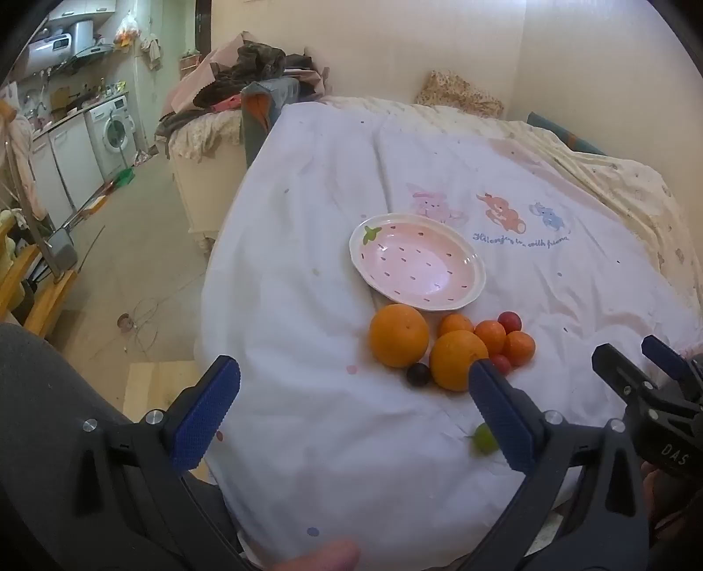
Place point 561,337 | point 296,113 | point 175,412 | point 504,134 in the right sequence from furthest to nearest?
point 504,134, point 296,113, point 561,337, point 175,412

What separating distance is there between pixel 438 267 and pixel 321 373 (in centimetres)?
23.9

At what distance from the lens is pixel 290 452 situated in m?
0.188

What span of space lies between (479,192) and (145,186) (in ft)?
7.164

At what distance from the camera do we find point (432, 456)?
0.621ft

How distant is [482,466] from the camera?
7.14 inches

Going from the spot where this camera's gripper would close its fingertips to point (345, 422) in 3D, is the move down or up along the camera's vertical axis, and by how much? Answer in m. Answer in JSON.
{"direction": "down", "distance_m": 0.083}

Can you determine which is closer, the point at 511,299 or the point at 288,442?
the point at 288,442

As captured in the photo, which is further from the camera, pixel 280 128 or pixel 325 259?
pixel 280 128

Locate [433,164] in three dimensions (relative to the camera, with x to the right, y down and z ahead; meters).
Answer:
(0.208, -0.305, 0.638)

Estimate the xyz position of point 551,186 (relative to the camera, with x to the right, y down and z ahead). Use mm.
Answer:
(665, -321, 689)

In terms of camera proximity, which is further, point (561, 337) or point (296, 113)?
point (296, 113)

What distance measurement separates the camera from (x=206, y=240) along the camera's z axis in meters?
1.001

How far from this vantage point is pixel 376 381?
0.242 m

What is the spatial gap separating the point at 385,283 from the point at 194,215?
905 millimetres

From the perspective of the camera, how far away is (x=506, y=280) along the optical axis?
0.373 metres

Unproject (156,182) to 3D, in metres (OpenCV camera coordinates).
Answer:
(-1.495, -0.759, 1.553)

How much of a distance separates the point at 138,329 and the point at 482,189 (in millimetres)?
1205

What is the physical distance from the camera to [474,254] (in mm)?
382

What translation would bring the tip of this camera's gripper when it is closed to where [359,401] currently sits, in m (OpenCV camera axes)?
(0.006, 0.069, 0.090)

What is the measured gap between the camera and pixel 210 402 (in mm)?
78

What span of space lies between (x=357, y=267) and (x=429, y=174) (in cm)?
39.9

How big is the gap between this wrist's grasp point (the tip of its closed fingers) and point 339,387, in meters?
0.117

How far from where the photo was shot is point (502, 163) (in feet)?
2.416

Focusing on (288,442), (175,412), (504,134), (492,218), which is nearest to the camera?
(175,412)

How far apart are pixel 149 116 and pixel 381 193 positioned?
9.957 ft

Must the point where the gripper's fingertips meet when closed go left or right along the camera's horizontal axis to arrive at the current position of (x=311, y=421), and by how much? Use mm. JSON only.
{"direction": "left", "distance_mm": 35}
